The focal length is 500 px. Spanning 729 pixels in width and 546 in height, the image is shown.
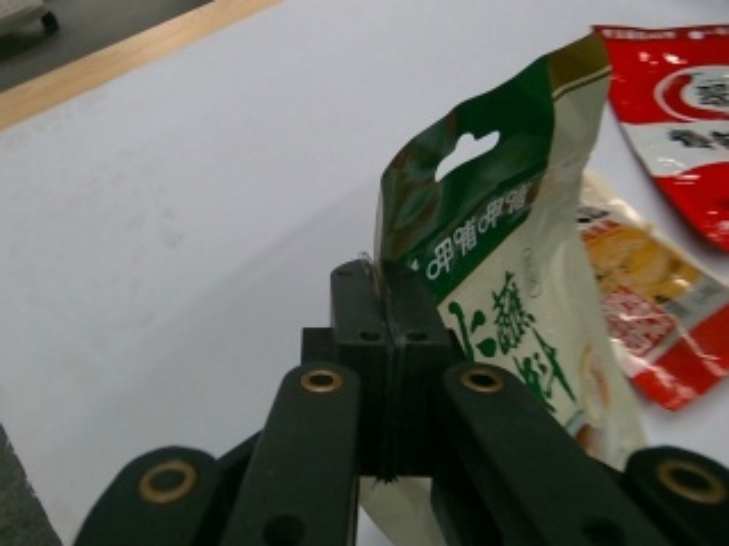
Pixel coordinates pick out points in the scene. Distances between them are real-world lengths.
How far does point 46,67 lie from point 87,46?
0.473ft

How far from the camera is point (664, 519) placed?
5.5 cm

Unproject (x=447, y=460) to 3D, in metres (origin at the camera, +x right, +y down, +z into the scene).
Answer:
(0.013, 0.029, 0.077)

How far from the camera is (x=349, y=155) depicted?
1.092ft

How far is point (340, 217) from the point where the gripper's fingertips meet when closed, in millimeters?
192

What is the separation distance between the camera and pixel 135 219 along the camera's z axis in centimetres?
29.6

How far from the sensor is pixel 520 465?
0.057m

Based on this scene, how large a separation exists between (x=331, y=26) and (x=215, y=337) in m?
0.314

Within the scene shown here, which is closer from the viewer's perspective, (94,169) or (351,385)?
(351,385)

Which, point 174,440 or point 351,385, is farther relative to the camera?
point 174,440

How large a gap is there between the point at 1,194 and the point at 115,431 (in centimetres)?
19.5

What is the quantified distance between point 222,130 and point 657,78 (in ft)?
1.058

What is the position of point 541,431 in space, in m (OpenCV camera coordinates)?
(0.022, 0.020, 0.064)

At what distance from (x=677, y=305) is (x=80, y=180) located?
35.0cm

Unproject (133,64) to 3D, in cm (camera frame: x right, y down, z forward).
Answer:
(-19.5, -17.6, 39.9)

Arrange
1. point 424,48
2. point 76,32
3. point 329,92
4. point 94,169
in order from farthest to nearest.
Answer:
point 76,32, point 424,48, point 329,92, point 94,169

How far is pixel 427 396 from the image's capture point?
0.271 ft

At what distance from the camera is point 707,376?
0.231 m

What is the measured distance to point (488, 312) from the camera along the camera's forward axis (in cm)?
15.3

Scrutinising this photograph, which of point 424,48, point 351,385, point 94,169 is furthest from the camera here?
point 424,48

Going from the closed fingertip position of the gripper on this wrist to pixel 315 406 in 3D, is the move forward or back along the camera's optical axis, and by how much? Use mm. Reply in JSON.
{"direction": "back", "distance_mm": 46}

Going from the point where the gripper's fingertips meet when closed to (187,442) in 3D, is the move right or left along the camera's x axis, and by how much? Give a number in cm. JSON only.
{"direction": "left", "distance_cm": 8.0}

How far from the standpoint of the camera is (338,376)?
0.245ft

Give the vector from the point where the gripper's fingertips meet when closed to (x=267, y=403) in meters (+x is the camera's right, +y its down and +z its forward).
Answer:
(-0.046, 0.054, 0.117)

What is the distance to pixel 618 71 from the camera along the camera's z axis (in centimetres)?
38.8

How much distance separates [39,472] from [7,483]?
0.795 metres

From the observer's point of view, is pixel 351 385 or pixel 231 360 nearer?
pixel 351 385
